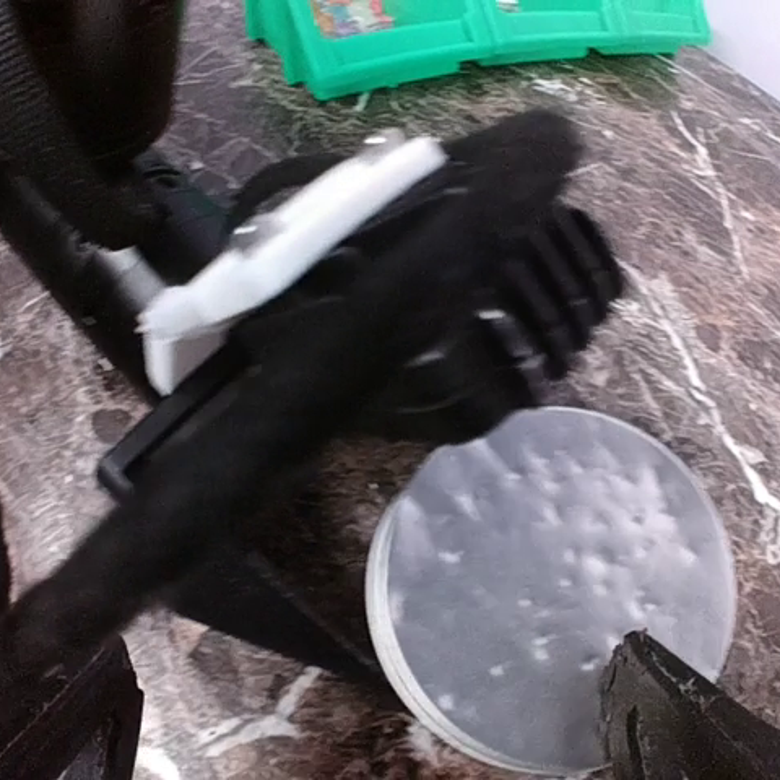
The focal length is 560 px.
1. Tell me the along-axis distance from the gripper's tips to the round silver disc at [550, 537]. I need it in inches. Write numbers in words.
one inch
